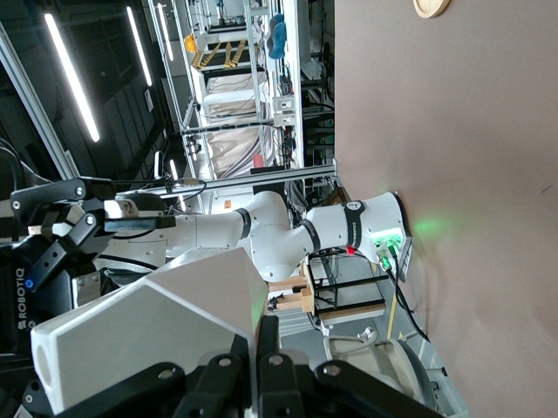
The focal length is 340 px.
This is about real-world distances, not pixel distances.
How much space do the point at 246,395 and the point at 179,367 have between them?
0.099 ft

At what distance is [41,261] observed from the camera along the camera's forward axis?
29.4 cm

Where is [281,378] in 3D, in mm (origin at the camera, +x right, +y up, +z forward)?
(0, -52, 105)

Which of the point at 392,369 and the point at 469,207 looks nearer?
the point at 469,207

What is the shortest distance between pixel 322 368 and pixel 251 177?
1.587 meters

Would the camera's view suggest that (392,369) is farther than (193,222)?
Yes

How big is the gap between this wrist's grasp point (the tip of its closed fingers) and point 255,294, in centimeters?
1.8

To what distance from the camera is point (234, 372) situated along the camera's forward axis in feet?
0.363

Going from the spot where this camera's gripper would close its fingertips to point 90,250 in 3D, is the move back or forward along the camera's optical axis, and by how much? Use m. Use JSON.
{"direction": "forward", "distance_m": 0.145}

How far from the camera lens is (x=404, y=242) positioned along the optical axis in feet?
2.825

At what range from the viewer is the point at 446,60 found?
606mm

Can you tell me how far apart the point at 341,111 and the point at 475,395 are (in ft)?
3.498

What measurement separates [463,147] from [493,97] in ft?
0.355

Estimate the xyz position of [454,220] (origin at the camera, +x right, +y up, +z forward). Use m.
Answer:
(0.338, -0.020, 0.654)

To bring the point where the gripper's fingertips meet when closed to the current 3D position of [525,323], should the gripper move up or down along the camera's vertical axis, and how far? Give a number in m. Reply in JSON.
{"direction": "down", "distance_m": 0.110}

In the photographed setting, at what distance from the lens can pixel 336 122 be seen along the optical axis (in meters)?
1.491

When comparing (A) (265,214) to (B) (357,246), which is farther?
(B) (357,246)

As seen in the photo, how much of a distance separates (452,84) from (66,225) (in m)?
0.630

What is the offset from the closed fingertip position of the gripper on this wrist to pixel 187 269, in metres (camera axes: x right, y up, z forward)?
(-0.036, 0.030, 0.003)

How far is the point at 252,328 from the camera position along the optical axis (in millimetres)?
139

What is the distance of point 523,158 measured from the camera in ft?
1.517

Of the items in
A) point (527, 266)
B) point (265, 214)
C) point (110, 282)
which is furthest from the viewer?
point (265, 214)

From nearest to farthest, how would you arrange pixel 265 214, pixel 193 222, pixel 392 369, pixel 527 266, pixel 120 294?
pixel 120 294
pixel 527 266
pixel 193 222
pixel 265 214
pixel 392 369

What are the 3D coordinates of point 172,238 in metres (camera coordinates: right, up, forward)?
(-0.206, -0.053, 0.636)

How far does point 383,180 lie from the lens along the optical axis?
1016 mm

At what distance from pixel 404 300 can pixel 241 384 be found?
905 mm

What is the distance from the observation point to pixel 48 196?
303mm
